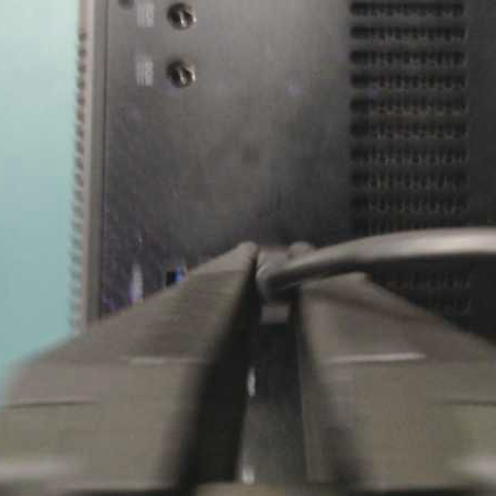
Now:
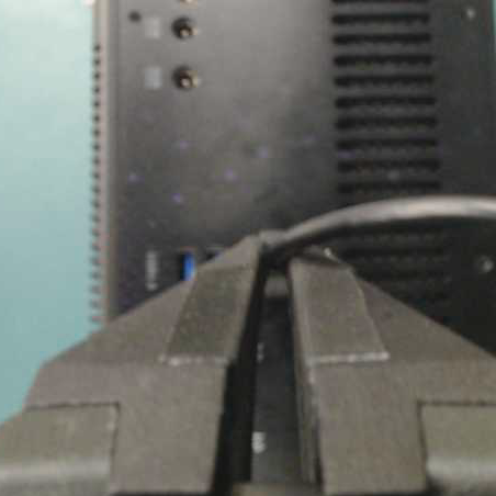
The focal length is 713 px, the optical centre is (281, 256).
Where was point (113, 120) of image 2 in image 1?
[98, 120]
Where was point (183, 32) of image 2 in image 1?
[180, 20]
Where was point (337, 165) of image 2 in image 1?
[350, 176]
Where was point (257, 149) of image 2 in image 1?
[259, 157]
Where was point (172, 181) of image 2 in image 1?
[164, 191]
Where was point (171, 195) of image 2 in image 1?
[161, 207]
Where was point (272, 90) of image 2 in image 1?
[279, 89]
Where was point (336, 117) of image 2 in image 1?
[351, 122]
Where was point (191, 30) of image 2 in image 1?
[189, 17]
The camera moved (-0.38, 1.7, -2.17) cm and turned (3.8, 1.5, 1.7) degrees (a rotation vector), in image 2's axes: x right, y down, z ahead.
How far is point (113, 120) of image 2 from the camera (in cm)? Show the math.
Same point in image 1: (98, 120)
Lens distortion: small
Corrected for the turn = (98, 120) rotated by (-3.8, -1.5, -1.7) degrees = (77, 173)
Parallax in y = 173 − 120 = 53 px
Pixels from centre = 173 − 256 = -83 px
Depth = (focal length × move down − pixels from centre × move ahead) / parallax = (713 × 1.7 − (-83) × (-2.17)) / 53 = (1212.1 − 180.11) / 53 = 1031.99 / 53 = 19.5 cm
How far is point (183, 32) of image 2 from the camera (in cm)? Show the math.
Same point in image 1: (180, 20)
Lens distortion: small
Corrected for the turn = (180, 20) rotated by (-3.8, -1.5, -1.7) degrees = (157, 74)
Parallax in y = 74 − 32 = 42 px
Pixels from centre = 74 − 256 = -182 px
Depth = (focal length × move down − pixels from centre × move ahead) / parallax = (713 × 1.7 − (-182) × (-2.17)) / 42 = (1212.1 − 394.94) / 42 = 817.16 / 42 = 19.5 cm
